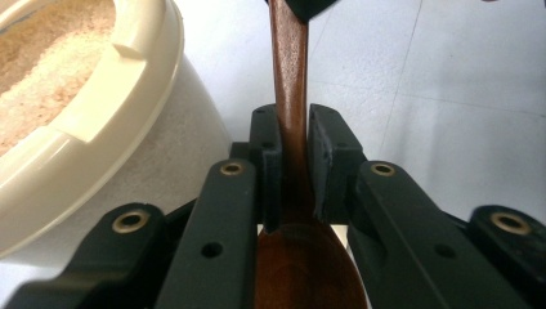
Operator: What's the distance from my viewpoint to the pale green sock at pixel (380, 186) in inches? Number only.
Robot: not in frame
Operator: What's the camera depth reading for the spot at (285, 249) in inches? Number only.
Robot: 3.8
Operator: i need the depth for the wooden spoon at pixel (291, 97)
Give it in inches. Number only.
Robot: 3.8
